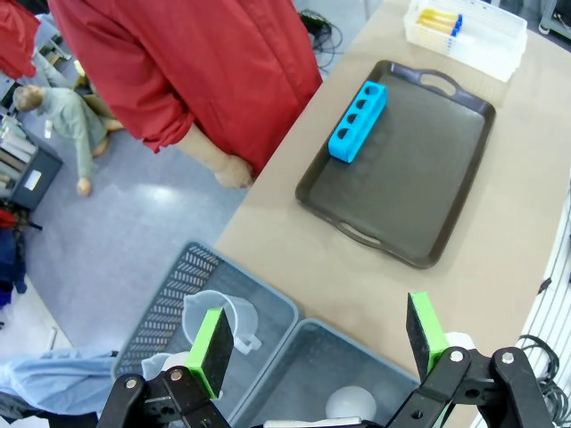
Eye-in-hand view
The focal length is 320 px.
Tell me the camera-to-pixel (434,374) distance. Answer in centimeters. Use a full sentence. Seen from the camera, pixel (434,374) lies at a depth of 7.8 cm.
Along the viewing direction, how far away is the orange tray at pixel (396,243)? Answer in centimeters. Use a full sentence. This photo doesn't show any orange tray.
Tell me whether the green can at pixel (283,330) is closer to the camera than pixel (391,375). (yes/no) I'd need a view that shows the green can, and this one doesn't.
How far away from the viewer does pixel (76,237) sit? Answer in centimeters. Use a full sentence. The distance between the lens and pixel (76,237) is 192.8 cm.
